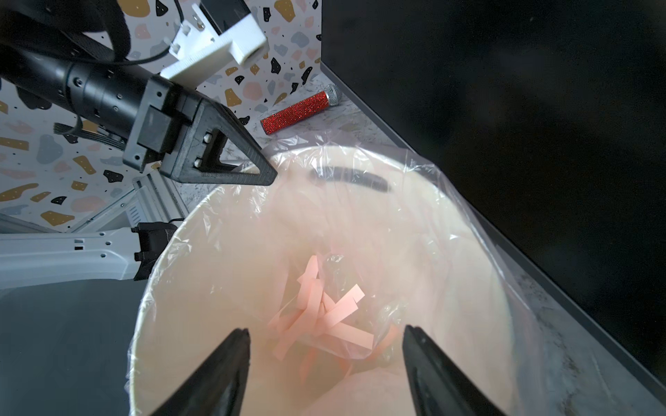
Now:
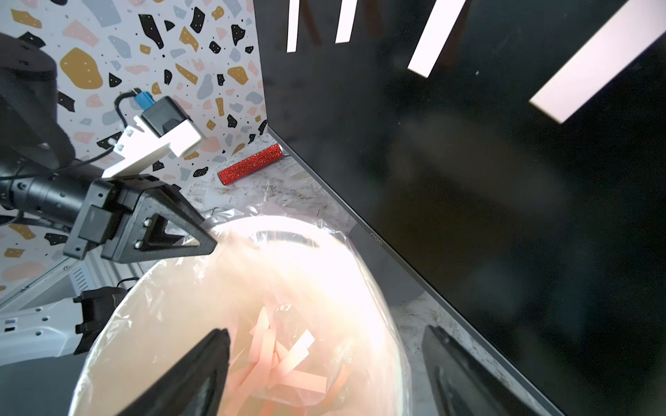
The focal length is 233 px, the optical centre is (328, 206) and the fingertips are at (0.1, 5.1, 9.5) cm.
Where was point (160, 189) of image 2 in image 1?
[217, 104]
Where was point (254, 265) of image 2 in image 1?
[309, 208]
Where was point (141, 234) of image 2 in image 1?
[200, 151]
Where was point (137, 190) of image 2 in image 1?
[196, 97]
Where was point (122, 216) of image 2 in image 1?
[181, 127]
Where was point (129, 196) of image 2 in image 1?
[188, 103]
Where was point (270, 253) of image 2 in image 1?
[331, 193]
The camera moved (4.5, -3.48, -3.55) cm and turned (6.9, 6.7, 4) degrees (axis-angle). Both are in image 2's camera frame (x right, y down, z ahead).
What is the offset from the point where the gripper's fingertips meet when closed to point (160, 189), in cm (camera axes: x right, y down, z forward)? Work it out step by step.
Match in image 1: (217, 104)
Lens distortion: small, but non-square pixels can throw off triangulation
Estimated depth ≈ 23.1 cm
Right of the camera = (x - centre x) · depth / focal length = (160 - 328) · 23.1 / 233 = -16.7 cm
Down from the camera = (y - centre y) · depth / focal length = (189 - 206) · 23.1 / 233 = -1.7 cm
From the fingertips = (right, down, depth) - fingertips = (-16.7, -1.7, 23.1) - (0.1, 5.1, 9.5) = (-16.8, -6.8, 13.6) cm
Between the fingers? no
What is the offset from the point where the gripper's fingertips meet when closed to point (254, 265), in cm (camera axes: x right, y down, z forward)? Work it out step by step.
Match in image 1: (309, 208)
Lens distortion: small
Corrected for the turn = (309, 208) rotated by (-6.9, -6.7, -4) degrees = (282, 239)
Parallax in x = 282 - 254 = 28 px
Pixels from centre = 282 - 328 = -46 px
Depth = (focal length · move right - pixels from centre · move ahead) / parallax = (233 · 4.5 - (-46) · (-3.55)) / 28 = (1048.5 - 163.3) / 28 = 885.2 / 28 = 31.6 cm
Right of the camera ≈ -10.1 cm
Down from the camera ≈ 7.5 cm
From the fingertips = (right, down, depth) - fingertips = (-10.1, 7.5, 31.6) - (0.1, 5.1, 9.5) = (-10.2, 2.4, 22.1) cm
Between the fingers? no
